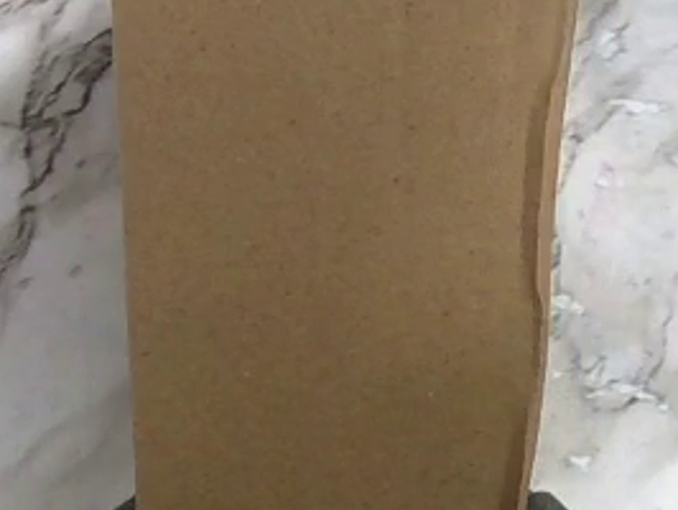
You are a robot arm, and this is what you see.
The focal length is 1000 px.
> Camera distance of pixel 64,450? Answer in inches. Answer in a sentence.
The image puts pixel 64,450 at a depth of 8.5 inches.
> Compute the depth of pixel 266,65 in camera coordinates. Answer in inches. Answer in a sentence.
The depth of pixel 266,65 is 4.4 inches.
> Quick one: depth of pixel 133,353? Answer in inches. Answer in a sentence.
From the lens, pixel 133,353 is about 4.7 inches away.
> I'd like the distance from the camera to pixel 521,225. Answer in inches. Answer in a sentence.
The camera sees pixel 521,225 at a depth of 4.4 inches.
